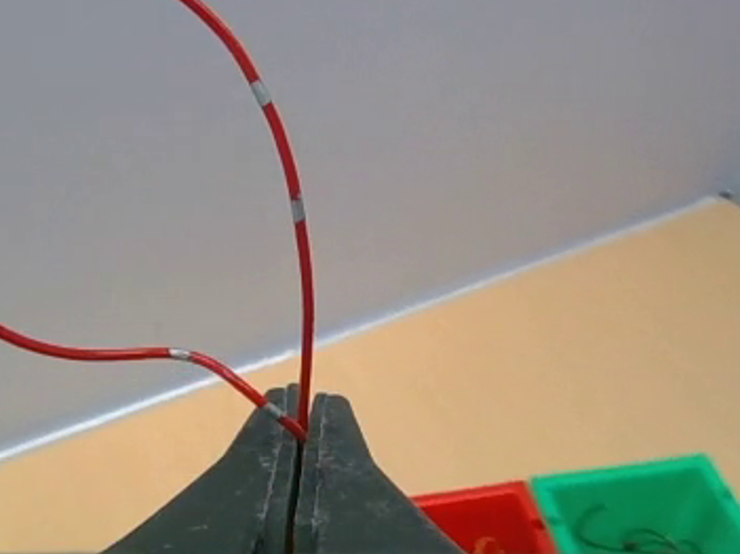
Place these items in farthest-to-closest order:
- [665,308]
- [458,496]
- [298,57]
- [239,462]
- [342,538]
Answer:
[665,308]
[298,57]
[458,496]
[239,462]
[342,538]

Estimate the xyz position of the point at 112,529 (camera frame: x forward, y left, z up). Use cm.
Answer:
(56.8, 18.2, -17.9)

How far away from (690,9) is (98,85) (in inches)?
20.58

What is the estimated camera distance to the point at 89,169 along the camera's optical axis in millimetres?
535

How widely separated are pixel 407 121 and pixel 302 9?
136 millimetres

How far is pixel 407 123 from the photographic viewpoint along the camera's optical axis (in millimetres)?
652

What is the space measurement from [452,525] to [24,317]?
12.83 inches

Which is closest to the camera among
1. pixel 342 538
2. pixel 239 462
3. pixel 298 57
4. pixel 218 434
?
pixel 342 538

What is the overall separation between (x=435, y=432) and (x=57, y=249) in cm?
31.3

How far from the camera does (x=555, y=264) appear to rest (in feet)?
2.725

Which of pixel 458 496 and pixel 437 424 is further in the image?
pixel 437 424

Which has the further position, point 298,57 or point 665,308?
point 665,308

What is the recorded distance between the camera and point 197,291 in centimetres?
63.6

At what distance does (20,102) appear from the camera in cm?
48.8

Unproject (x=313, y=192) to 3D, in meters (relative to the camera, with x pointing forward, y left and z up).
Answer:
(0.642, 0.044, 0.065)

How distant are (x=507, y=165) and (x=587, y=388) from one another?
8.11 inches

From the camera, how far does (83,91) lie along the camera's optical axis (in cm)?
50.5

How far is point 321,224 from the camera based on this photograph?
0.664 meters

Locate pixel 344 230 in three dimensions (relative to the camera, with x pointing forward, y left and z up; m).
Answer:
(0.680, 0.021, 0.037)

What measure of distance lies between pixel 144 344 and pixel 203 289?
64 millimetres

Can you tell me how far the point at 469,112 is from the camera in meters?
0.679

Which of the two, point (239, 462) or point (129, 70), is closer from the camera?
point (239, 462)

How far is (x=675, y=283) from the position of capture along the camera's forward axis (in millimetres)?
807
